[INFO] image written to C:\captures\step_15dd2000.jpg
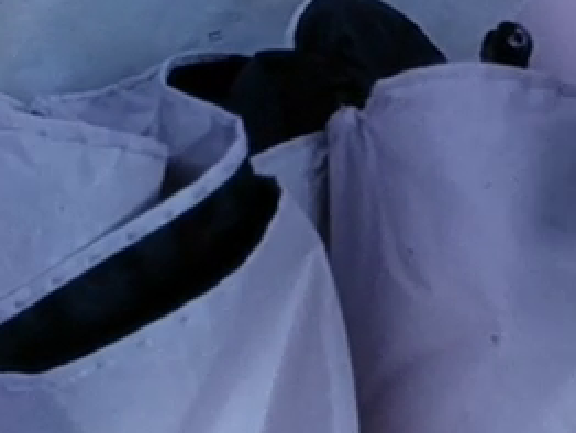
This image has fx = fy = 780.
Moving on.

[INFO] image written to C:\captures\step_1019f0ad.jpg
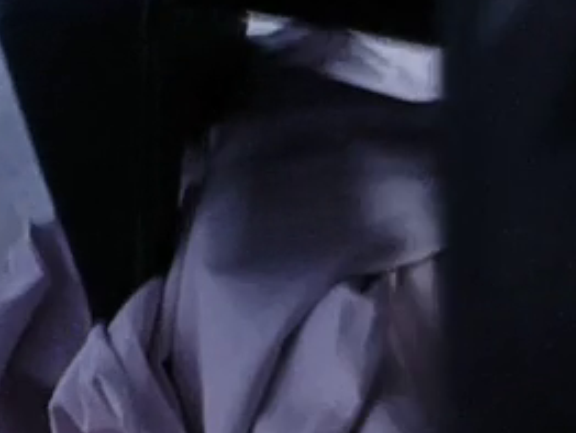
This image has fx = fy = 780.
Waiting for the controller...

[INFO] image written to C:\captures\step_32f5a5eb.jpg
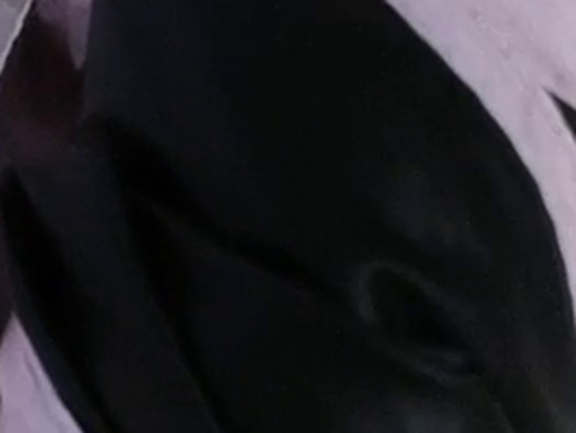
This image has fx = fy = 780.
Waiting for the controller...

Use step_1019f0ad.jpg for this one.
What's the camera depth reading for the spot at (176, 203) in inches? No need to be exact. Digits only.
4

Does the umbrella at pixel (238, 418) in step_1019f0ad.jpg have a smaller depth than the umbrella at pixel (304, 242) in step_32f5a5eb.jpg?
No

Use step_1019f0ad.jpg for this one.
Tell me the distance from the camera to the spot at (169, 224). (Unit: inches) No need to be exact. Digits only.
4

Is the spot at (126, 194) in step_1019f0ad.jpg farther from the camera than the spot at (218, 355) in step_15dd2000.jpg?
Yes

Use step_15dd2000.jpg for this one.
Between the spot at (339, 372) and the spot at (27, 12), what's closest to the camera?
spot at (339, 372)

